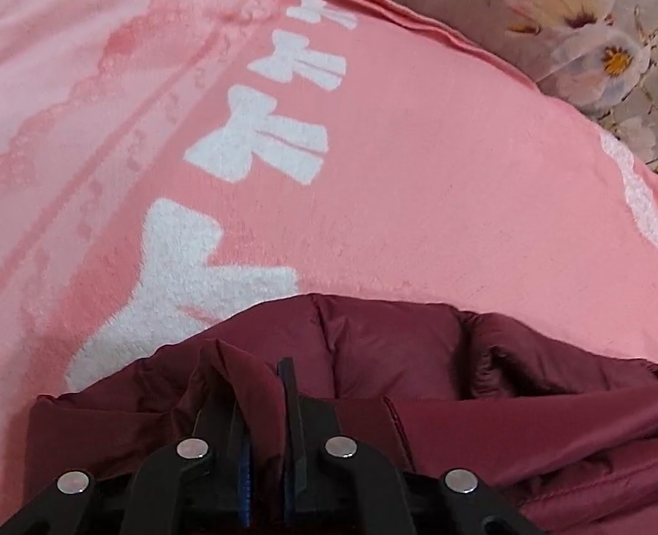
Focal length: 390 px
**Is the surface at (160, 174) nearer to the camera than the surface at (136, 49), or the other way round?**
the surface at (160, 174)

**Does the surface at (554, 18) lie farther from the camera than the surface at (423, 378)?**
yes

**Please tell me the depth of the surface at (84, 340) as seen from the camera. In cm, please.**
14.1 centimeters

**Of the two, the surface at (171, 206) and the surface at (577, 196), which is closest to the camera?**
the surface at (171, 206)

